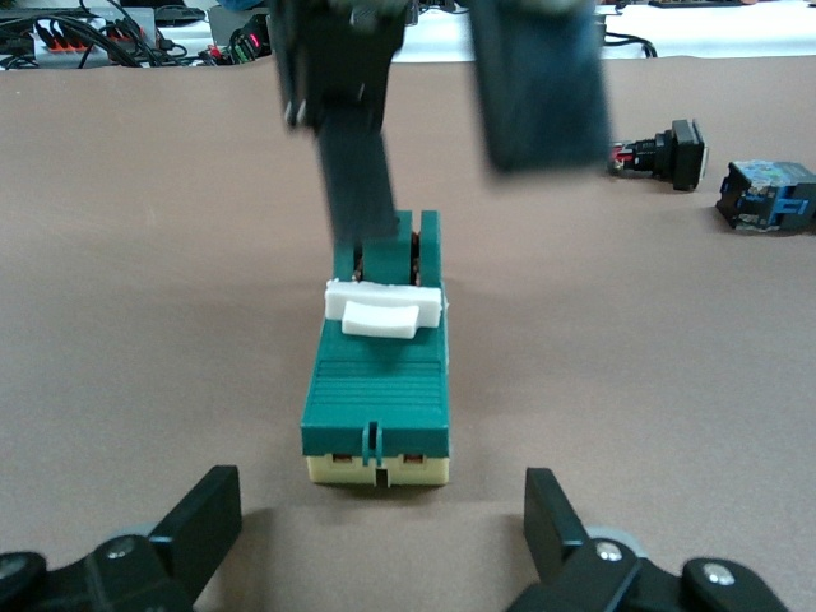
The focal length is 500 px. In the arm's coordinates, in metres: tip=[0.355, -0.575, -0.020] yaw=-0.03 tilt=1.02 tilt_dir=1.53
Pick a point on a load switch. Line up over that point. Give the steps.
Load switch: pixel (378, 389)
Spot straight below the gripper: (380, 498)
Error right in the picture ≈ 0.001 m
Error up in the picture ≈ 0.013 m
Picture right, in the arm's axes = (cos(yaw), sin(yaw)) = (cos(-0.03), sin(-0.03)) = (1.000, -0.030)
Picture up, in the arm's axes = (-sin(yaw), cos(yaw)) = (0.030, 1.000)
Move = error right · picture right + error up · picture up = 0.001 · (1.000, -0.030) + 0.013 · (0.030, 1.000) = (0.001, 0.013) m
Goal = tip + move = (0.355, -0.575) + (0.001, 0.013) = (0.356, -0.562) m
Length of the move = √(0.001² + 0.013²) = 0.013 m
Lined up before the move (within 0.02 m)? 0.013 < 0.02, so yes
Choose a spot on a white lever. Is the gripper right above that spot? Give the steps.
White lever: pixel (384, 310)
Spot straight below the gripper: (380, 498)
Error right in the picture ≈ 0.003 m
Error up in the picture ≈ 0.038 m
Picture right, in the arm's axes = (cos(yaw), sin(yaw)) = (cos(-0.03), sin(-0.03)) = (1.000, -0.030)
Picture up, in the arm's axes = (-sin(yaw), cos(yaw)) = (0.030, 1.000)
Move = error right · picture right + error up · picture up = 0.003 · (1.000, -0.030) + 0.038 · (0.030, 1.000) = (0.004, 0.038) m
Goal = tip + move = (0.355, -0.575) + (0.004, 0.038) = (0.359, -0.537) m
Length of the move = √(0.004² + 0.038²) = 0.038 m
Lined up (within 0.02 m)? 0.038 ≥ 0.02, so no
